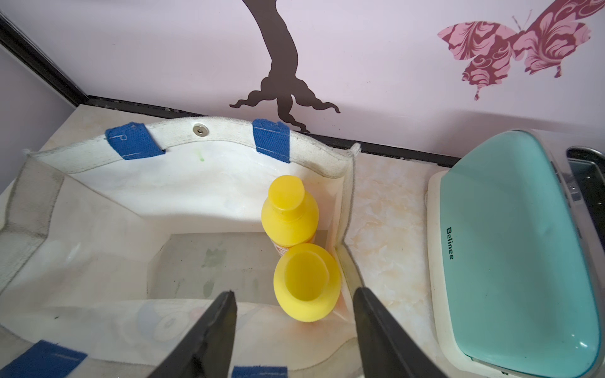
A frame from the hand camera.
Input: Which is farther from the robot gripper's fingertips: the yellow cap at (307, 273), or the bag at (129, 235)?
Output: the bag
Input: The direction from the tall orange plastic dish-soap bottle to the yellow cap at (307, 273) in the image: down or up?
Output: down
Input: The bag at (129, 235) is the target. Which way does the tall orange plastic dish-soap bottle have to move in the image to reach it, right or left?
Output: left
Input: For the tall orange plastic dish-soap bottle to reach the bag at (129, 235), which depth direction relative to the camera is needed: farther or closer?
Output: farther
